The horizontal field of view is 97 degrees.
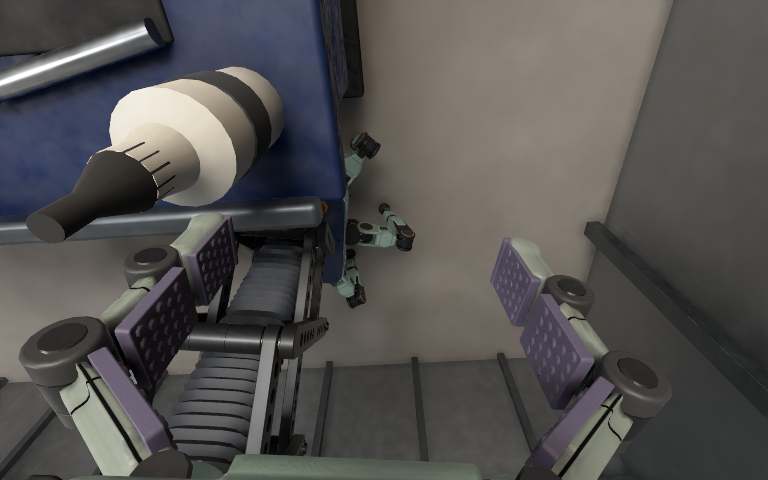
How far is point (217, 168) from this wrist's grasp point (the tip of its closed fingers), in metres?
0.173

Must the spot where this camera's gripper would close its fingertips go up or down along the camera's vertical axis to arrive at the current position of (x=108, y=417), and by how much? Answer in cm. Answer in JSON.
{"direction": "down", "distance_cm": 2.9}

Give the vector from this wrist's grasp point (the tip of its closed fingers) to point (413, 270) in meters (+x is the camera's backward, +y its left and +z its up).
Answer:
(-1.393, -0.139, -0.134)

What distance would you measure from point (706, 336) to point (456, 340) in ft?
3.392

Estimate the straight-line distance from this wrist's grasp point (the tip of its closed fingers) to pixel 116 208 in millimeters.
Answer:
150

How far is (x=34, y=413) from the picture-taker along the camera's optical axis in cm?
175.5

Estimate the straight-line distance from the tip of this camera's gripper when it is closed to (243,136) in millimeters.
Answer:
190

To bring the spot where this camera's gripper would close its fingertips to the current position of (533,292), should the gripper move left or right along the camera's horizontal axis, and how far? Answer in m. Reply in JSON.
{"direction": "right", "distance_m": 0.057}

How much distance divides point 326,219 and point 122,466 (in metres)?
1.015

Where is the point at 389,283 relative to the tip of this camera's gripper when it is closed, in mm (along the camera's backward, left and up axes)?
(-1431, -32, -197)

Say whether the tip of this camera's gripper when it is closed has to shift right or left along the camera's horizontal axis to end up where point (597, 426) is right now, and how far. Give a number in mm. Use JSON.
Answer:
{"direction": "right", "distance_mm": 51}

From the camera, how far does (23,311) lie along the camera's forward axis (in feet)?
5.412

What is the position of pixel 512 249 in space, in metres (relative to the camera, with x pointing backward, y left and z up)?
(-0.129, -0.049, -0.004)

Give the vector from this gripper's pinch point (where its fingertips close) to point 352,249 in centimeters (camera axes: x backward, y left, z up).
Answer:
(-131.1, 12.8, -3.7)

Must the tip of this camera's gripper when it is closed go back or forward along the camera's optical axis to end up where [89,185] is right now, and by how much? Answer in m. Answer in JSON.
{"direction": "forward", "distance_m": 0.037}

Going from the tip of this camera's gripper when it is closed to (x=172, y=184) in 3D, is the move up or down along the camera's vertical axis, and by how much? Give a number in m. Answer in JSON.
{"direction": "up", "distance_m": 0.040}

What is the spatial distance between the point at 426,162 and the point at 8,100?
1071 mm

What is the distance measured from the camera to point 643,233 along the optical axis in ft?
3.911

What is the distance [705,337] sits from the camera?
890 mm

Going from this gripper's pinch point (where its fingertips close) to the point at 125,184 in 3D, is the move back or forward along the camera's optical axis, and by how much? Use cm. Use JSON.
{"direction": "forward", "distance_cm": 4.9}
